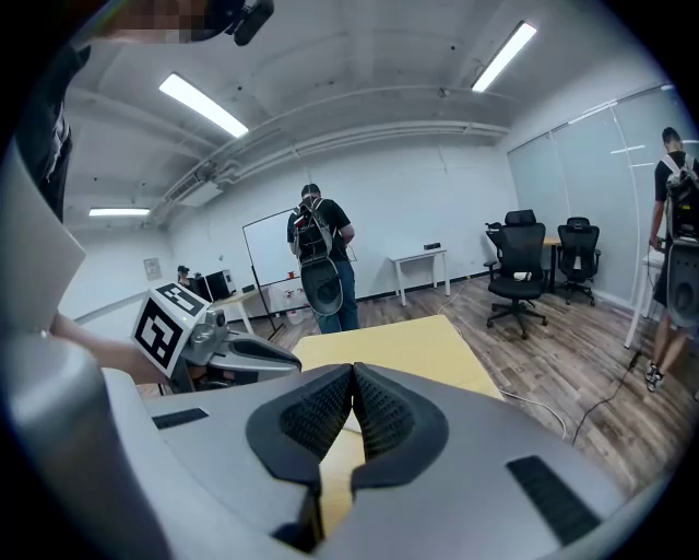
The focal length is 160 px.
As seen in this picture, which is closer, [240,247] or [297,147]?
[297,147]

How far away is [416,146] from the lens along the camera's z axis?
268.0cm

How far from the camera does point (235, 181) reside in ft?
8.350

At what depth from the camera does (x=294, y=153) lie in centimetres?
233.4

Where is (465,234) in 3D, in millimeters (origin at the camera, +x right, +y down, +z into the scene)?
(2354, -965, 2977)

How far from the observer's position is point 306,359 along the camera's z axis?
57.5 cm

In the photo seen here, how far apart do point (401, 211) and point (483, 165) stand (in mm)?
2283

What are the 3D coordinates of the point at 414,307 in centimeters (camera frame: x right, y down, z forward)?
(100.4, 43.6, 256.5)

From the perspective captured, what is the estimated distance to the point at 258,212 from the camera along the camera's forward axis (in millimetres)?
3010

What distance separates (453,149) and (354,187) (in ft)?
7.714

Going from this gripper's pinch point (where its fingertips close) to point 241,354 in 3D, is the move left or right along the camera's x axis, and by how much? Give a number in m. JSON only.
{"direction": "left", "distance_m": 0.121}

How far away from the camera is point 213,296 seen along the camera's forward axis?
2515 millimetres

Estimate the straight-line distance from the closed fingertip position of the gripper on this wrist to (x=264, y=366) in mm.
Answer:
108

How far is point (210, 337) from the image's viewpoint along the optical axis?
0.471ft

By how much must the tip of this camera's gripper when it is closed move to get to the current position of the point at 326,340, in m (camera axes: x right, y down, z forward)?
(-0.106, 0.201, 0.570)

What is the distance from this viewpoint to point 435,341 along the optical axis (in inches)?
19.13

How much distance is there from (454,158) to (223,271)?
16.659 feet

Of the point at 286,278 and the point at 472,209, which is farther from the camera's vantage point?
the point at 472,209

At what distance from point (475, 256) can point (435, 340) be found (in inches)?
140.78

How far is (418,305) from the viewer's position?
2.597 m

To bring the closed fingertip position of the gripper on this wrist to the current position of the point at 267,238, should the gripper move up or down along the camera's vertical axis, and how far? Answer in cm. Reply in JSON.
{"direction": "up", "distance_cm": 67.4}

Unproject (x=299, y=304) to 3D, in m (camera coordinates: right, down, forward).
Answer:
(-1.061, 0.475, 3.216)

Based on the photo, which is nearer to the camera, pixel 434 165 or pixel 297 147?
pixel 297 147

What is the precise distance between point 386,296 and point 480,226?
8.331ft

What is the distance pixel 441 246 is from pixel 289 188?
326.3 centimetres
